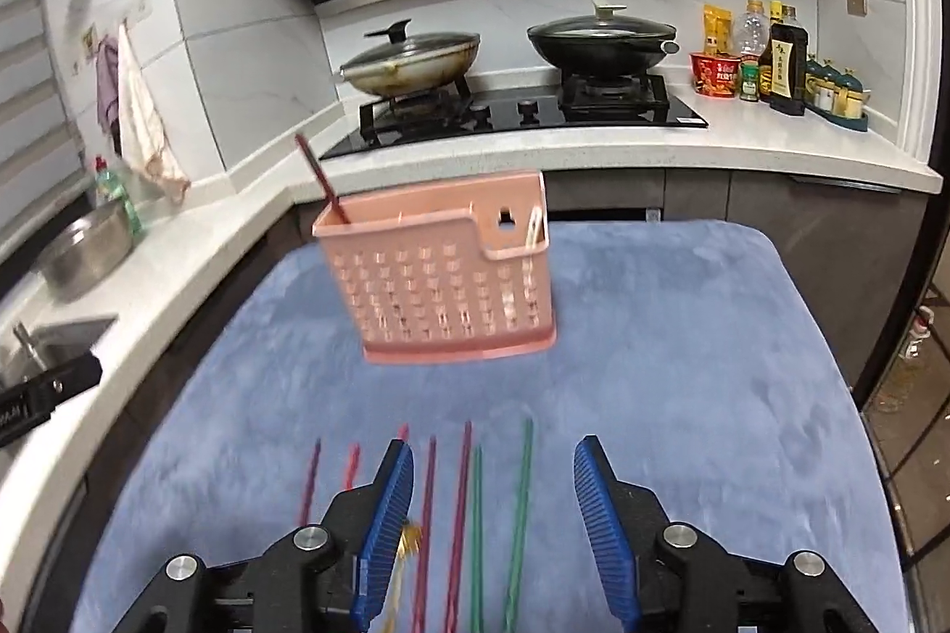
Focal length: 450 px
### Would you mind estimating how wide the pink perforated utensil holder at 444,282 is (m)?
0.179 meters

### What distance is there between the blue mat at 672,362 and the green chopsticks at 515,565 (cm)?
21.8 centimeters

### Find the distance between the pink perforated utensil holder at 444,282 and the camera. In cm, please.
35.8 centimeters

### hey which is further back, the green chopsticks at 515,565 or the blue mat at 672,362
the blue mat

